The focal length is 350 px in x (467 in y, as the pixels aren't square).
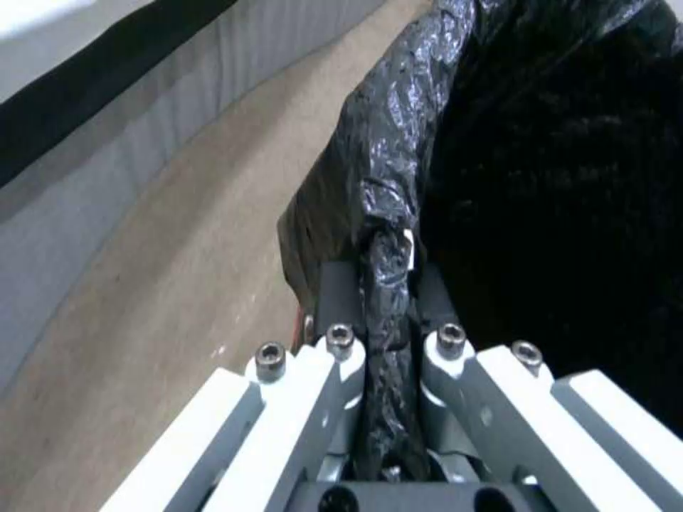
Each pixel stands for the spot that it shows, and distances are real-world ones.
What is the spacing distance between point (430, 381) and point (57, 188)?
432mm

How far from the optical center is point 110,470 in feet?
1.237

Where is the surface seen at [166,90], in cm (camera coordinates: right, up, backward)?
(-25.7, 18.0, -50.1)

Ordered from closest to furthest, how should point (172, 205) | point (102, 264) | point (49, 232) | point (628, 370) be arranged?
1. point (628, 370)
2. point (49, 232)
3. point (102, 264)
4. point (172, 205)

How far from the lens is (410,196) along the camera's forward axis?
10.7 cm

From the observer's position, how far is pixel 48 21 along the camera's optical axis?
213 millimetres

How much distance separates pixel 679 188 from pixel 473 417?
17.3cm

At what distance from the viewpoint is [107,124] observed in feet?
1.359

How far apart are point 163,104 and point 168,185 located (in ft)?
0.321

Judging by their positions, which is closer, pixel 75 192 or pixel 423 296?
pixel 423 296

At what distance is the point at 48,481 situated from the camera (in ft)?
1.183

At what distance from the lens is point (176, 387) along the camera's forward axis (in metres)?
0.429

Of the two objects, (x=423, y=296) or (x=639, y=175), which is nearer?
(x=423, y=296)

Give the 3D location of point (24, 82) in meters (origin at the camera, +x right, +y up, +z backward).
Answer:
(-0.209, 0.085, -0.224)

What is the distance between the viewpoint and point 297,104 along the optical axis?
2.368ft

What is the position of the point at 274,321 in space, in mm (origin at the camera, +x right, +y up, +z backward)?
(-97, -72, -499)

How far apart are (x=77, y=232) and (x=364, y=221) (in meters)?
0.446

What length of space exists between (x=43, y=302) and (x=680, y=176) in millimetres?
553

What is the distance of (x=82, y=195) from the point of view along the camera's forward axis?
1.318 feet

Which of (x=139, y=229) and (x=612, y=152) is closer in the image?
(x=612, y=152)

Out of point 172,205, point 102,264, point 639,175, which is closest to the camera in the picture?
point 639,175

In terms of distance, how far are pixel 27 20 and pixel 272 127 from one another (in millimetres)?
482

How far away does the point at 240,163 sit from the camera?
0.613 m
